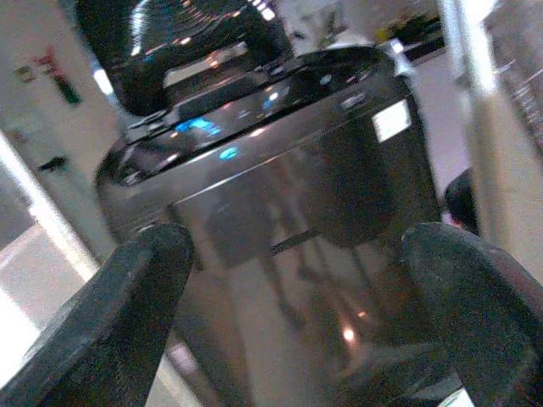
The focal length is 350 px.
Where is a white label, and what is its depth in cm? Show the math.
Location: (391, 120)
Endpoints: (386, 108), (398, 132)
Size in the image = √((398 - 386)² + (132 - 108)²) = 27 px
True size ≈ 4.8 cm
Distance = focal length × true size / size in the image = 350 × 4.8 / 27 = 62.2 cm
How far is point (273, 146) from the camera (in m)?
0.538
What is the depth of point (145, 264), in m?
0.072
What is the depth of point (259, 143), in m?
0.531
